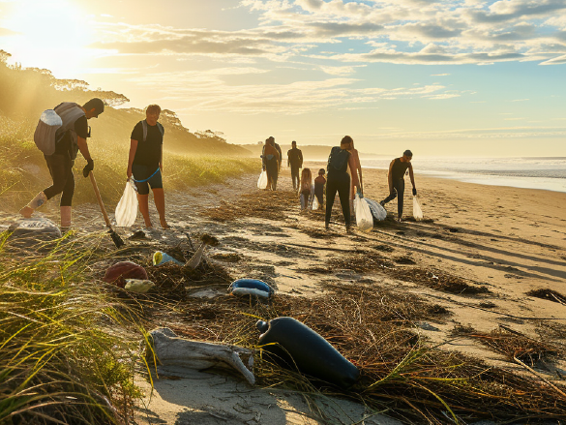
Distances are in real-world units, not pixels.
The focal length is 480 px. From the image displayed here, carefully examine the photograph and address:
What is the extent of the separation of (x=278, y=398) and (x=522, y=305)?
348 centimetres

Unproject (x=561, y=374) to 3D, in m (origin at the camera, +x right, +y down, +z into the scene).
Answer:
(1.92, 1.11, 3.26)

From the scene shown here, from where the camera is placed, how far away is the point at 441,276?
6039 millimetres

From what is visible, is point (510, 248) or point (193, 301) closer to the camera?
point (193, 301)

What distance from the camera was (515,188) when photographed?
82.8 feet

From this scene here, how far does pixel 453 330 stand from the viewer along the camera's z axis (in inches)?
158

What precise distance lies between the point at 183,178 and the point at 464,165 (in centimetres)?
5653

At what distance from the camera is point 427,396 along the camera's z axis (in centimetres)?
277

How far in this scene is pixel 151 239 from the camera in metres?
7.00

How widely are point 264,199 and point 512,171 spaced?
3719cm

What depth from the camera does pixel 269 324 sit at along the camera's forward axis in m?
3.17

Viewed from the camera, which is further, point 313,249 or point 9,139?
point 9,139

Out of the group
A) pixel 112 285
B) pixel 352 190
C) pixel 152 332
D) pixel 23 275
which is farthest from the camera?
pixel 352 190

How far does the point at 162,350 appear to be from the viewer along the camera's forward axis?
2.87m

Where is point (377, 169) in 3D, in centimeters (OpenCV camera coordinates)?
(1025, -457, 5152)

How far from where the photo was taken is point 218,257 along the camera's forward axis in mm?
6197

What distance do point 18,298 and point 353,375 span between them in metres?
1.78

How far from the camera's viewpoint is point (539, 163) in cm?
6819

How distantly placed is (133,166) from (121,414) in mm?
6202

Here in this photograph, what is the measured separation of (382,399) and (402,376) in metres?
0.20

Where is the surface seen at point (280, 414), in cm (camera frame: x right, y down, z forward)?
(-1, 104, 247)

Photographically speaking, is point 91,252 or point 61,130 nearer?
point 91,252

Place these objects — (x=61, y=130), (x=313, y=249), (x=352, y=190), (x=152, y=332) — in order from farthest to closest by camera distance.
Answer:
(x=352, y=190) → (x=313, y=249) → (x=61, y=130) → (x=152, y=332)
